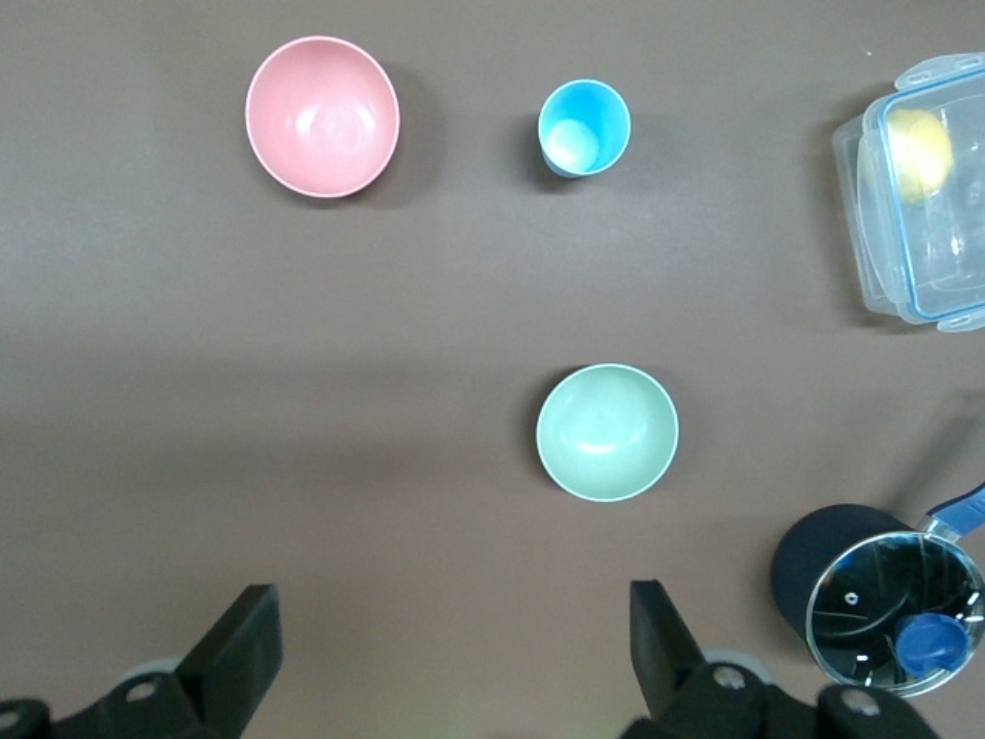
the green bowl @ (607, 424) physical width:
5 in
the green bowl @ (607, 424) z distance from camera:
24 in
